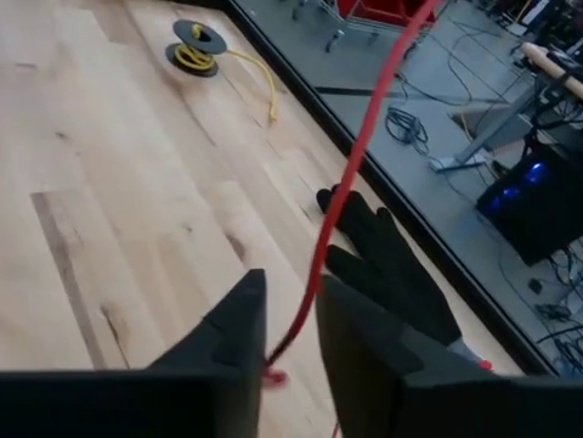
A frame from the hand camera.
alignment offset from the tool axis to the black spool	Left: 0.067 m and up: 0.088 m
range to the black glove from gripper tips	0.279 m
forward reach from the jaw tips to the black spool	0.415 m
